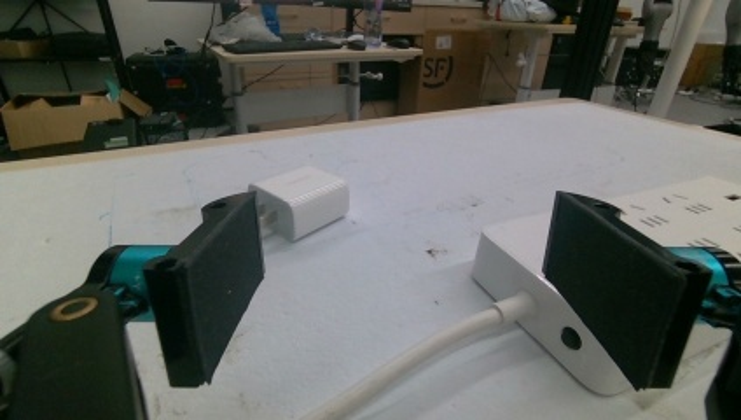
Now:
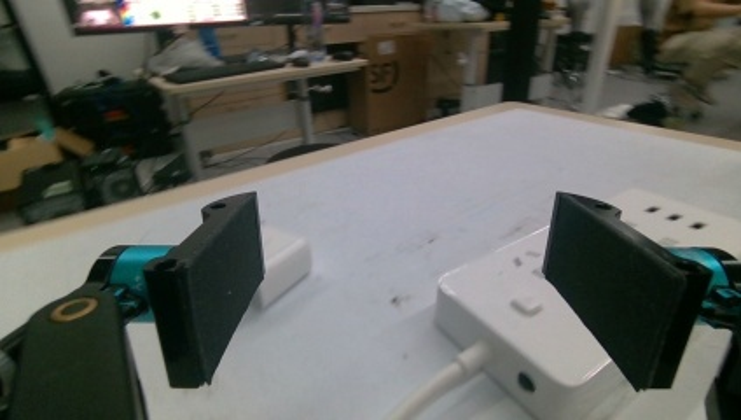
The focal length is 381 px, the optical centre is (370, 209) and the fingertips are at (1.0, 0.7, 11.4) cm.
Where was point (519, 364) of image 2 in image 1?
[565, 319]
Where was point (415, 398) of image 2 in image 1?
[445, 333]
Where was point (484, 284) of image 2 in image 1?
[532, 238]
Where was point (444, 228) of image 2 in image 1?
[490, 195]
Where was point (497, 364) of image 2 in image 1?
[538, 319]
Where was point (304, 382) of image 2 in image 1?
[329, 309]
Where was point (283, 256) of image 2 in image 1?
[323, 191]
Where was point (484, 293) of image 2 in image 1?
[531, 246]
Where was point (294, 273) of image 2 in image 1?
[329, 214]
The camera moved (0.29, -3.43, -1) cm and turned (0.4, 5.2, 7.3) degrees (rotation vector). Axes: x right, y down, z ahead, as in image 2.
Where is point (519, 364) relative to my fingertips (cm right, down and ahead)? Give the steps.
In image 1: (565, 319)
Lens distortion: small
Without the rotation = (565, 319) rotated by (-0.4, -5.2, -7.3) degrees = (535, 295)
Shift in y = 295 - 364 = -69 px
Pixels from centre = 295 - 209 = 86 px
Depth = (focal length * move down - pixels from centre * move ahead) / shift = (381 * (-3.43) - 86 * (-1)) / (-69) = (-1306.83 - (-86)) / (-69) = -1220.83 / (-69) = 17.7 cm
Right of the camera = (x - centre x) * depth / focal length = (519 - 370) * 17.7 / 381 = 6.9 cm
Down from the camera = (y - centre y) * depth / focal length = (364 - 209) * 17.7 / 381 = 7.2 cm
Offset = (right, down, depth) - fingertips = (6.9, 7.2, 17.7) - (1.0, 0.7, 11.4) = (5.9, 6.5, 6.3) cm
Would closing now pinch that exact spot? no
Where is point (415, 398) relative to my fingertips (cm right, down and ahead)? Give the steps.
In image 1: (445, 333)
Lens distortion: small
Without the rotation = (445, 333) rotated by (-0.4, -5.2, -7.3) degrees = (425, 326)
Shift in y = 326 - 398 = -72 px
Pixels from centre = 326 - 209 = 117 px
Depth = (focal length * move down - pixels from centre * move ahead) / shift = (381 * (-3.43) - 117 * (-1)) / (-72) = (-1306.83 - (-117)) / (-72) = -1189.83 / (-72) = 16.5 cm
Right of the camera = (x - centre x) * depth / focal length = (415 - 370) * 16.5 / 381 = 1.9 cm
Down from the camera = (y - centre y) * depth / focal length = (398 - 209) * 16.5 / 381 = 8.2 cm
Offset = (right, down, depth) - fingertips = (1.9, 8.2, 16.5) - (1.0, 0.7, 11.4) = (0.9, 7.5, 5.1) cm
Would closing now pinch that exact spot? no
